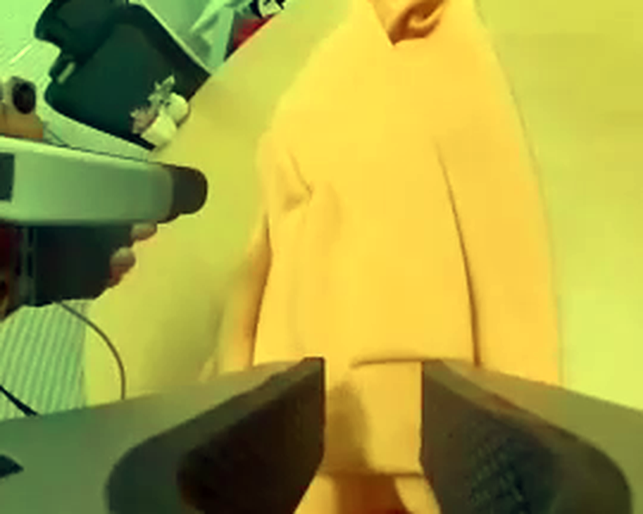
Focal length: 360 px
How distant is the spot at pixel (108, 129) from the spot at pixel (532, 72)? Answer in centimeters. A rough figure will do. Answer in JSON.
{"estimate_cm": 118}

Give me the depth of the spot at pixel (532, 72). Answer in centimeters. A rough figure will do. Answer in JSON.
{"estimate_cm": 21}

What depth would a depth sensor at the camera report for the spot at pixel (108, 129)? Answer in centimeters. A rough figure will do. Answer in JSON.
{"estimate_cm": 102}

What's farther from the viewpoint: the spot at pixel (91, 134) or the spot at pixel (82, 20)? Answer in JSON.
{"estimate": "spot at pixel (91, 134)"}

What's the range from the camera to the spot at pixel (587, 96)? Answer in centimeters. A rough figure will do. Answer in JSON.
{"estimate_cm": 17}

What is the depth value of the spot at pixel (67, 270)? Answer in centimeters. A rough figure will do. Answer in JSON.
{"estimate_cm": 18}

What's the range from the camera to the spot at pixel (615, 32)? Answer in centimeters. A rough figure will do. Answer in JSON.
{"estimate_cm": 17}

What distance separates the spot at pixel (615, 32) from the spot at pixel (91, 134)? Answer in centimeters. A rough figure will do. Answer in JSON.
{"estimate_cm": 135}

